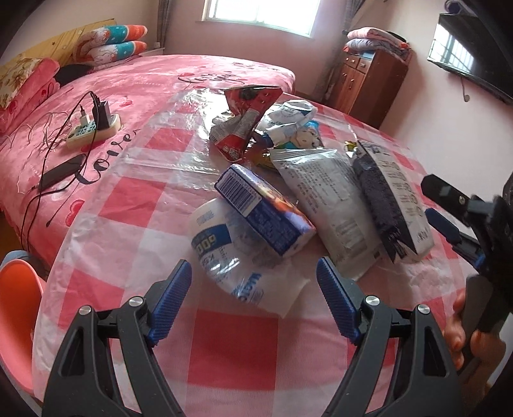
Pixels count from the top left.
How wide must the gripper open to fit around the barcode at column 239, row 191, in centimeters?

About 1.7 centimeters across.

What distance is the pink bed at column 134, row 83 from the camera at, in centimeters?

It's about 64.3 centimeters away.

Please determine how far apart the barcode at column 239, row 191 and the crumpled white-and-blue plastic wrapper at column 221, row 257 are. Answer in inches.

Somewhere around 1.8 inches.

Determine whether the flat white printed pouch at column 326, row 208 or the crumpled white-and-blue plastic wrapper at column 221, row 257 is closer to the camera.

I'd say the crumpled white-and-blue plastic wrapper.

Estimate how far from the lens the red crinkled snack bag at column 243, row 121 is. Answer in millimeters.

Estimated at 209 millimeters.

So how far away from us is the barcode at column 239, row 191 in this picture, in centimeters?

Looks like 13.4 centimeters.

